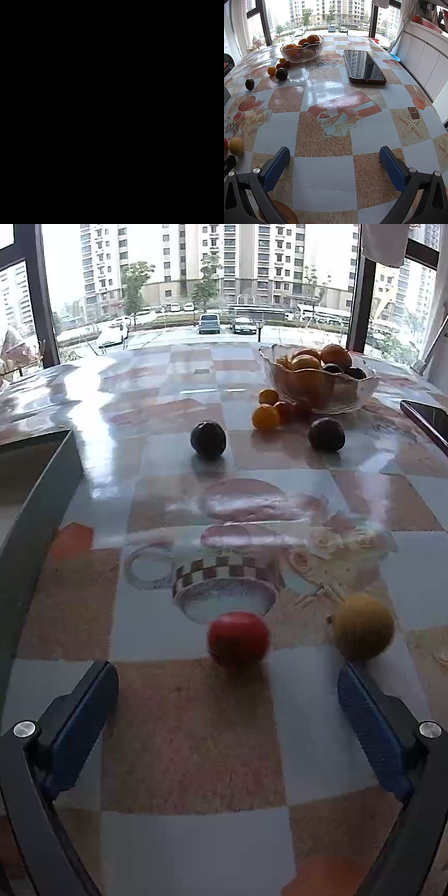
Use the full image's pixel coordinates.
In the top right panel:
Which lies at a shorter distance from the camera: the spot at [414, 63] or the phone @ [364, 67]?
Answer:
phone @ [364, 67]
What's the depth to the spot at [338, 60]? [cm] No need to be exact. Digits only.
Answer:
25
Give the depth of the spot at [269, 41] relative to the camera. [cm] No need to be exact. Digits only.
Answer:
123
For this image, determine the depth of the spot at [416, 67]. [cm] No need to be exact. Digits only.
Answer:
108
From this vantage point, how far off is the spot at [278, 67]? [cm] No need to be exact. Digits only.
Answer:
22
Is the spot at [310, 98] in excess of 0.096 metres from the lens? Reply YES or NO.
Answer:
YES
